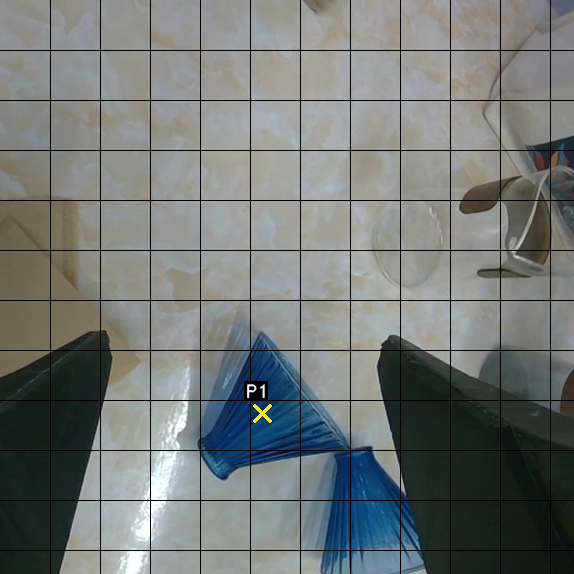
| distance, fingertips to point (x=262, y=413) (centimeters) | 15.0 |
